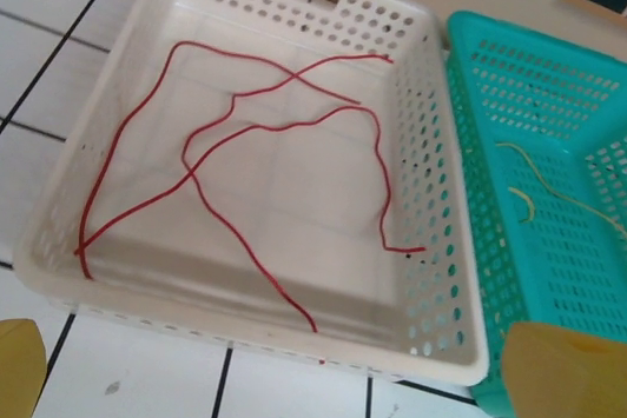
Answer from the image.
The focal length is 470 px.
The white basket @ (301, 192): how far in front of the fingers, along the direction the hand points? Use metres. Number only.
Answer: 0.26
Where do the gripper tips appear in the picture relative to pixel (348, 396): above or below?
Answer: above
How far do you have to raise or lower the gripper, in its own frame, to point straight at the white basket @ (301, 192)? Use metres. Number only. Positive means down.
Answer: 0.11
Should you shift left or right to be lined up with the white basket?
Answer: right
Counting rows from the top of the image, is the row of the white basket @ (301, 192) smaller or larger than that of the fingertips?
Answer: smaller
